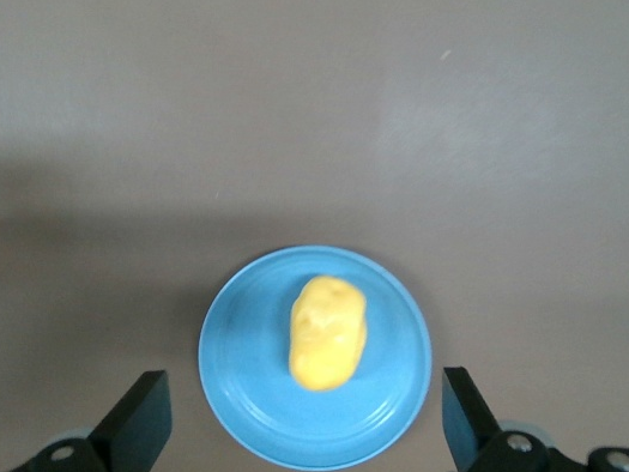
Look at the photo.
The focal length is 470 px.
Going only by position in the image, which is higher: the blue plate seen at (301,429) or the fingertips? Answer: In the image, the fingertips appear higher than the blue plate seen at (301,429).
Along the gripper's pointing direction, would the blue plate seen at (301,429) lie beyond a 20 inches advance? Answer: no
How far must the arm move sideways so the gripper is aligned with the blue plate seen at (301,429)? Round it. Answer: That's 2 centimetres left.
